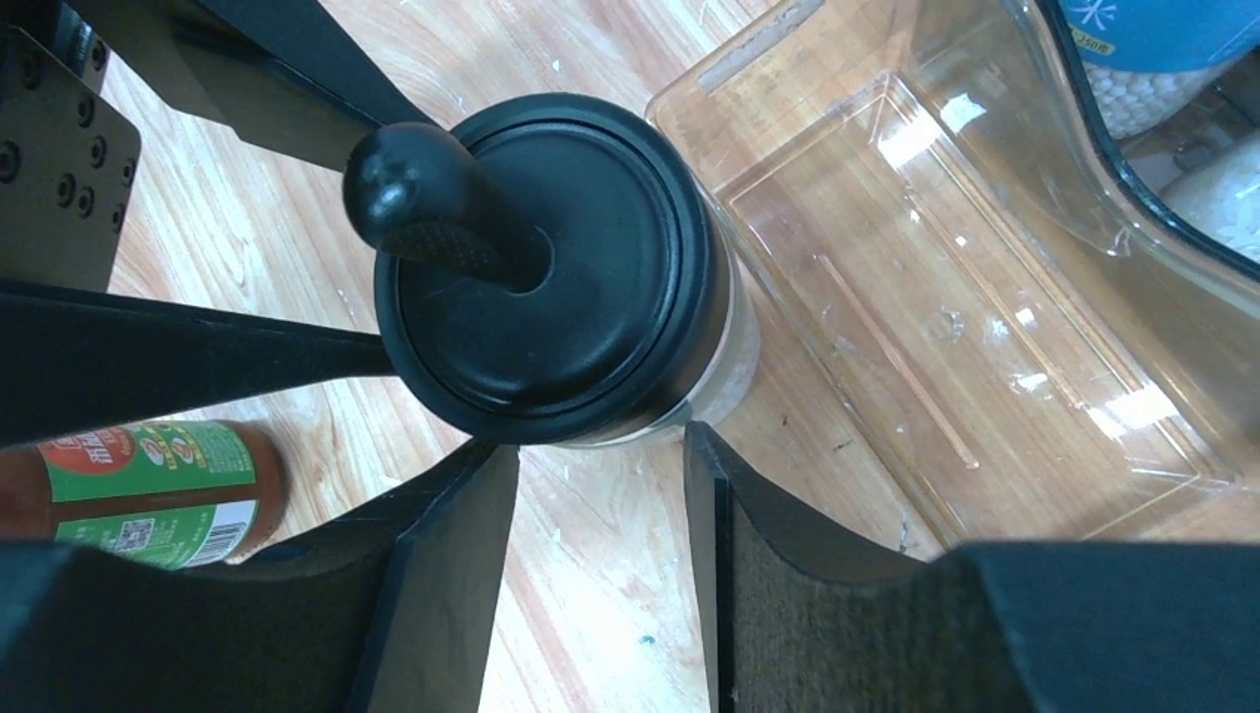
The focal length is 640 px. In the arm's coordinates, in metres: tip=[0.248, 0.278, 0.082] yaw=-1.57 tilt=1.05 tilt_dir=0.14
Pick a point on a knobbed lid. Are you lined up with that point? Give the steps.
Knobbed lid: at (557, 363)
Where the gripper would land, going straight down: (598, 436)
Gap right in the picture ~ 0.007 m (measured in the arm's xy plane; from this camera angle, the point appears left of the landing spot)
Gap up in the picture ~ 0.010 m
Picture right, in the arm's axes = (cos(yaw), sin(yaw)) = (cos(-1.57), sin(-1.57)) = (0.001, -1.000)
Picture up, in the arm's axes = (-sin(yaw), cos(yaw)) = (1.000, 0.001)
Move = gap right * picture right + gap up * picture up = 0.007 * (0.001, -1.000) + 0.010 * (1.000, 0.001) = (0.010, -0.007) m
Target = tip + move = (0.248, 0.278) + (0.010, -0.007) = (0.258, 0.271) m
Length of the move = sqrt(0.010**2 + (-0.007)**2) = 0.012 m
Lined up (within 0.02 m)? 0.012 < 0.02, so yes
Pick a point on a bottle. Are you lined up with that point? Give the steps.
Bottle: at (164, 490)
Where the gripper would land, going straight down: (598, 436)
Gap right in the picture ~ -0.144 m
Gap up in the picture ~ -0.016 m
Picture right, in the arm's axes = (cos(yaw), sin(yaw)) = (cos(-1.57), sin(-1.57)) = (0.001, -1.000)
Picture up, in the arm's axes = (-sin(yaw), cos(yaw)) = (1.000, 0.001)
Move = gap right * picture right + gap up * picture up = -0.144 * (0.001, -1.000) + (-0.016) * (1.000, 0.001) = (-0.016, 0.144) m
Target = tip + move = (0.248, 0.278) + (-0.016, 0.144) = (0.232, 0.422) m
Length of the move = sqrt((-0.016)**2 + 0.144**2) = 0.145 m
Lined up (within 0.02 m)? 0.145 >= 0.02, so no
